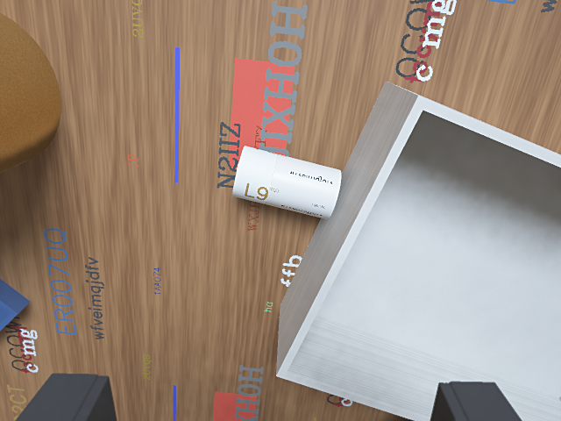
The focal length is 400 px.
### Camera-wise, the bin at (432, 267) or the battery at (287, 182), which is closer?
the battery

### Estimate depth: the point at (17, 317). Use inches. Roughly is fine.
10in

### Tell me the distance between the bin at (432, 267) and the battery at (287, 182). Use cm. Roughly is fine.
10cm

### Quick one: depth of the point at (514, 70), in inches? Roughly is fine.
8in

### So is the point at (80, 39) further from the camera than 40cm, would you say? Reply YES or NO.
NO

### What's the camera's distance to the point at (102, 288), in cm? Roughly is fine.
25cm

